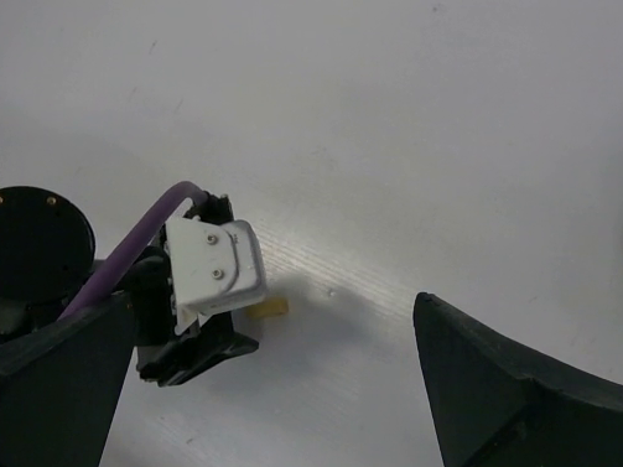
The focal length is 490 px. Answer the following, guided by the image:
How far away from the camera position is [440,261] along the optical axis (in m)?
0.389

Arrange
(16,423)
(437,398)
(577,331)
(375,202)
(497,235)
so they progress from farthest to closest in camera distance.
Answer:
1. (375,202)
2. (497,235)
3. (577,331)
4. (437,398)
5. (16,423)

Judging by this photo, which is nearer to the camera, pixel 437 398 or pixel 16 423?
pixel 16 423

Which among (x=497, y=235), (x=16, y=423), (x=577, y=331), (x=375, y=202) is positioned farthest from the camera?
(x=375, y=202)

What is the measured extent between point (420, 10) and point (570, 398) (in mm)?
446

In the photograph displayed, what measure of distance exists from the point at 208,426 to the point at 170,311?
16.6cm

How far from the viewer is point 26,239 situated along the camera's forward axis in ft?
0.676

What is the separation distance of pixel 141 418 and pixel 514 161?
0.386 m

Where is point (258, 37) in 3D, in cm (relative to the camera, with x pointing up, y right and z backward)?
(19.9, -5.4, -49.4)

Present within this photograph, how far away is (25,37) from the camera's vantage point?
0.595 metres

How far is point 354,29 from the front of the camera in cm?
46.5

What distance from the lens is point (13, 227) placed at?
0.670ft

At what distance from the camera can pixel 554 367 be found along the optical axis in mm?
90

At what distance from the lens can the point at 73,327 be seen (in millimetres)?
108

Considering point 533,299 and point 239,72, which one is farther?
point 239,72

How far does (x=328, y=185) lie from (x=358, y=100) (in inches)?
3.27

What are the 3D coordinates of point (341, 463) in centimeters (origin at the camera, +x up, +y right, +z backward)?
(-17.8, 2.3, -37.1)

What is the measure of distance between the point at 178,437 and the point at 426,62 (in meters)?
0.394

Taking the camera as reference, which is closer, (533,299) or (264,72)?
(533,299)

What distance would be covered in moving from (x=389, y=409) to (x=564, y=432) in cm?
32.3

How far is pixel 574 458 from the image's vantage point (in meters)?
0.066

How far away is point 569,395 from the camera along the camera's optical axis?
0.074 metres

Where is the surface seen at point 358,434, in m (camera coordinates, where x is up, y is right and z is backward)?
(-0.155, 0.036, -0.373)
